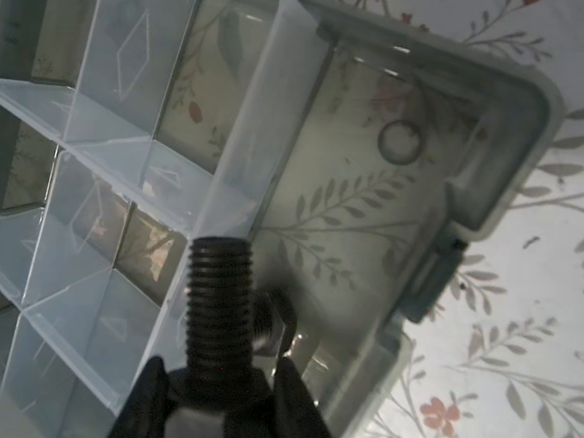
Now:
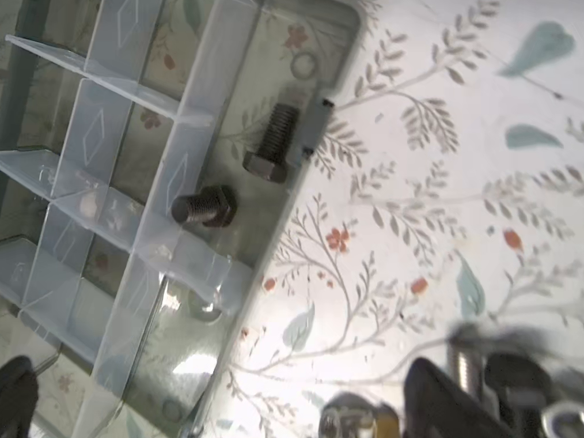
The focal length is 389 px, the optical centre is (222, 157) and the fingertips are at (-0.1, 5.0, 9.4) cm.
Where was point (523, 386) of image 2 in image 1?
out of view
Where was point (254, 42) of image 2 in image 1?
[322, 96]
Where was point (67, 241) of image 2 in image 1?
[47, 355]
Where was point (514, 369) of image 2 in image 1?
out of view
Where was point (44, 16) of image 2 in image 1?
[33, 43]
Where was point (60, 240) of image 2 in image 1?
[39, 352]
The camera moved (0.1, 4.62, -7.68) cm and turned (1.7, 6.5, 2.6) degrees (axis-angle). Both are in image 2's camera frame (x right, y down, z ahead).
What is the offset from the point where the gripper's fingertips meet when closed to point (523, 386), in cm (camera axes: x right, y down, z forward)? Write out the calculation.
Same point in image 1: out of view, so can't triangulate
Estimated depth ~ 18.0 cm
Right of the camera ~ 14.1 cm
Down from the camera ~ 10.0 cm
Offset = (right, down, depth) - fingertips = (14.1, 10.0, 18.0) - (-0.1, 5.0, 9.4) = (14.2, 5.0, 8.6) cm
Between the fingers? no
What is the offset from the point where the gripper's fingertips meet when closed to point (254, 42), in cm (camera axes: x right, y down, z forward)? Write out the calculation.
Same point in image 1: (322, 96)
Lens distortion: small, but non-square pixels can throw off triangulation
Estimated depth ~ 23.7 cm
Right of the camera ~ 2.0 cm
Down from the camera ~ -6.5 cm
Offset = (right, down, depth) - fingertips = (2.0, -6.5, 23.7) - (-0.1, 5.0, 9.4) = (2.1, -11.5, 14.3) cm
Between the fingers? no
